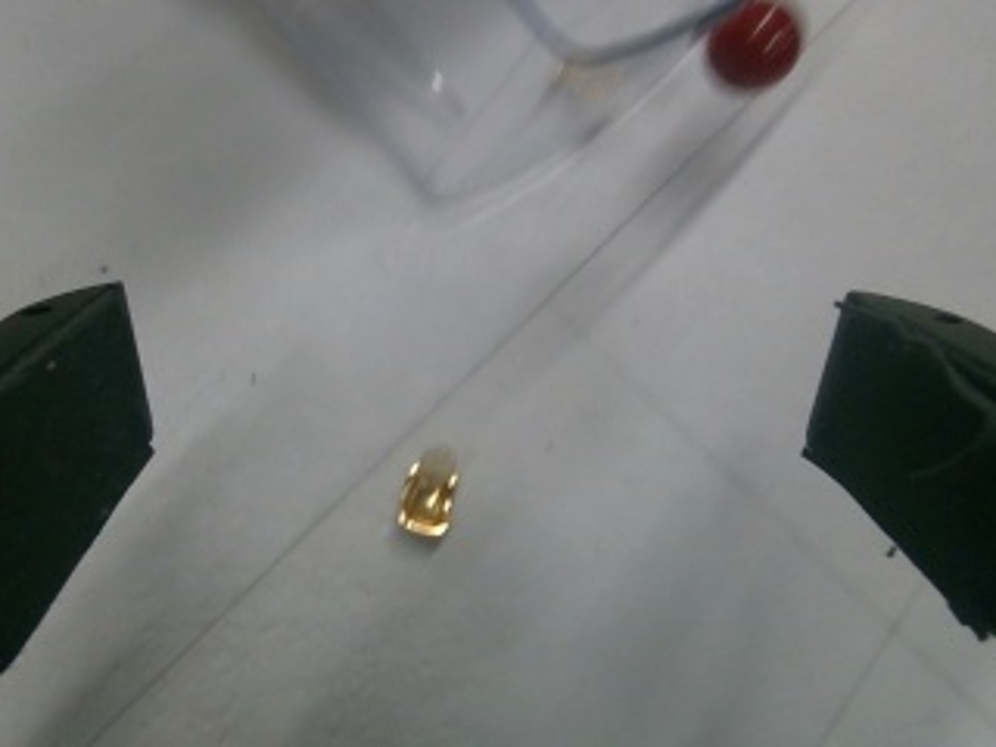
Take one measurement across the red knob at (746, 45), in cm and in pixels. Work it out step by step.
True size ≈ 1.7 cm
Edges: (708, 45), (801, 45)
Size in the image = 801 − 708 = 93 px
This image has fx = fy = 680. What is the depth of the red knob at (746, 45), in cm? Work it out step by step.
Depth = focal length × true size / size in the image = 680 × 1.7 / 93 = 12.4 cm
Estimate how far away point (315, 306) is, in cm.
13.3
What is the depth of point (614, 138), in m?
0.15
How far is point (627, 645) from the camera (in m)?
0.12
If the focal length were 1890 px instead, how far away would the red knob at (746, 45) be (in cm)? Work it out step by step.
Depth = focal length × true size / size in the image = 1890 × 1.7 / 93 = 34.5 cm
